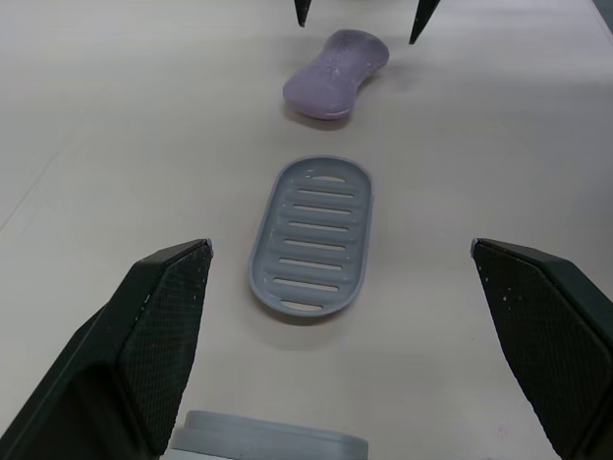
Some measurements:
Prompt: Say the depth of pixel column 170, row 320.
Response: The depth is 2.9 inches.

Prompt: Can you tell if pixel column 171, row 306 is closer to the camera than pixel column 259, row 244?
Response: yes

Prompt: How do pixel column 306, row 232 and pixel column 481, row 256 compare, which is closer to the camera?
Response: Looks like pixel column 481, row 256.

